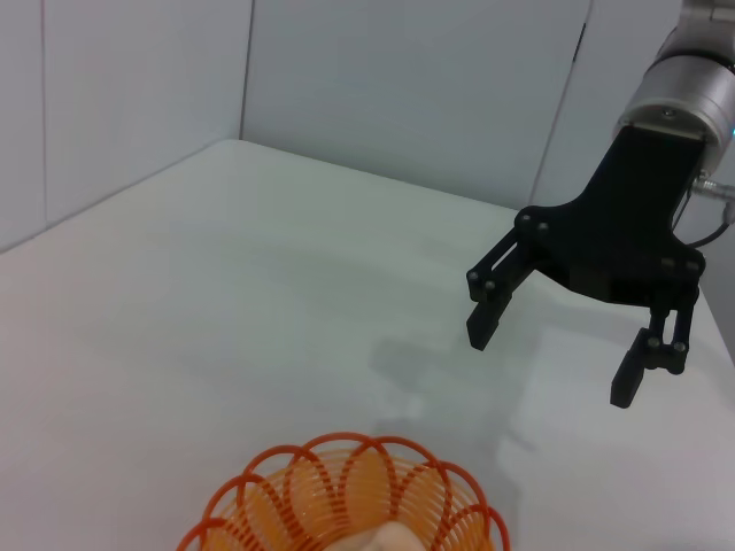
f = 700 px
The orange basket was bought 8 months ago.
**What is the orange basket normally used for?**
It is normally used for holding or serving items such as fruit or bread.

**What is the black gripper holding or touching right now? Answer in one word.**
Nothing

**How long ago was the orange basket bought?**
8 months ago

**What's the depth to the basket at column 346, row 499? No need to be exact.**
About 351 millimeters.

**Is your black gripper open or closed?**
The gripper is open.

